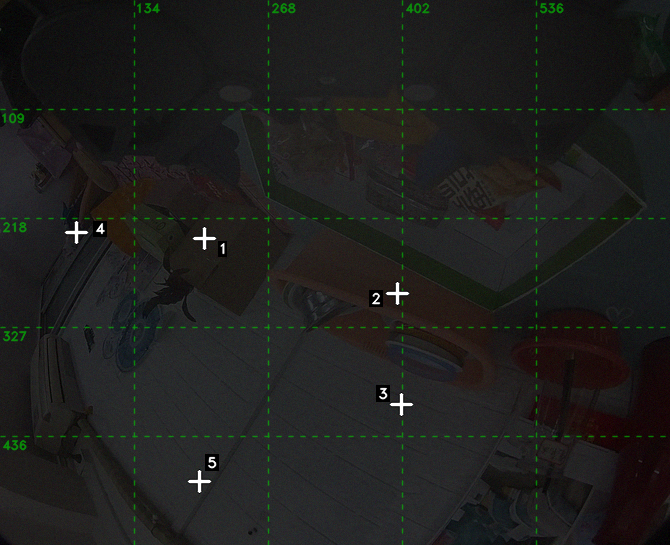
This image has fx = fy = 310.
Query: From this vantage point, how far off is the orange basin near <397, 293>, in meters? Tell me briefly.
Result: Close to 0.313m.
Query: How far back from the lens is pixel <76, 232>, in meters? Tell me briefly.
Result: 2.199m.
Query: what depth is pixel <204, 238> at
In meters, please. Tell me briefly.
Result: Looks like 0.791m.
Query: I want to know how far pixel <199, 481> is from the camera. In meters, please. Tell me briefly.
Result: Depth: 0.525m.
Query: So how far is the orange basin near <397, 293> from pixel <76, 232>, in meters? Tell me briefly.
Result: Around 3.068m, point to point.
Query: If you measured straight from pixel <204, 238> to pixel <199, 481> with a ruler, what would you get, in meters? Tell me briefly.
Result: About 0.617m, straight-line.
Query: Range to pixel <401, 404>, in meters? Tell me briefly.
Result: Approximately 0.480m.
